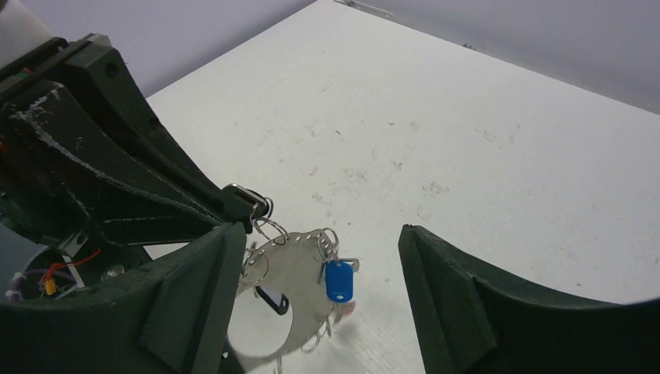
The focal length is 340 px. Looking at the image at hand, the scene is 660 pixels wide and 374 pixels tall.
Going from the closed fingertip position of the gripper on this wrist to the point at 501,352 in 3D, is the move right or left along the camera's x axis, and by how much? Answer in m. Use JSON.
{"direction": "right", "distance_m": 0.037}

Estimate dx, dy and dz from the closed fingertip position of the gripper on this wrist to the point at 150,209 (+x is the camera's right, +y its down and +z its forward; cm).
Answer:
(-9.4, -0.6, 3.6)

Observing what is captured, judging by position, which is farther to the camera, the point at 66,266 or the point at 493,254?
the point at 66,266

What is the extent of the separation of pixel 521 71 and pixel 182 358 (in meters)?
0.732

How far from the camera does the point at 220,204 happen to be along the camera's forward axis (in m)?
0.192

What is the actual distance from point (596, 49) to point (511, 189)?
1.082 ft

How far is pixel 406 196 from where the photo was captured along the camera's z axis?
487 mm

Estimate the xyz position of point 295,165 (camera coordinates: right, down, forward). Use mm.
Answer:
(-52, -34, 546)

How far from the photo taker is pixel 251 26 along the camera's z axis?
2.679 feet

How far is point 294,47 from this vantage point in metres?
0.766

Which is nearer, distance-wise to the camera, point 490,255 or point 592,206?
point 490,255

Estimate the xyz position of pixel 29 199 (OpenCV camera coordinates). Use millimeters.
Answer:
(-143, 6, 160)

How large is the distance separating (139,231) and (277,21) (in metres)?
0.809

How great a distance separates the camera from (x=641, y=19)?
0.512 meters

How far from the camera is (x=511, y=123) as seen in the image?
555mm

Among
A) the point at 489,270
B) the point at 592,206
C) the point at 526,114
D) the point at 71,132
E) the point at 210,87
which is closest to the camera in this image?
the point at 489,270

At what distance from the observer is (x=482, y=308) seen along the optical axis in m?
0.072

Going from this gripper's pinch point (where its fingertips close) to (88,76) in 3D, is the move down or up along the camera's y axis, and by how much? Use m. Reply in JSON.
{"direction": "up", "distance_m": 0.067}

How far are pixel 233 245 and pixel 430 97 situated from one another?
0.562 meters

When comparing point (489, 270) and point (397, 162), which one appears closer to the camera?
point (489, 270)

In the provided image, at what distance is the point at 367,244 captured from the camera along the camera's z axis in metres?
0.447

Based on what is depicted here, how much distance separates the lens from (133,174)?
16.4 cm

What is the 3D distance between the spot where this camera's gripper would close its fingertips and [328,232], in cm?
31.7

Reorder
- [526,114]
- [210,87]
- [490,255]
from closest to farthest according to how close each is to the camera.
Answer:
1. [490,255]
2. [526,114]
3. [210,87]

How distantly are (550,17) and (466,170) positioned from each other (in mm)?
345

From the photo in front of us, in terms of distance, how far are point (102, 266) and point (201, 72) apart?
1.517 feet

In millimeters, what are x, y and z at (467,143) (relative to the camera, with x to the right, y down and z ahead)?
(223, -68, 538)
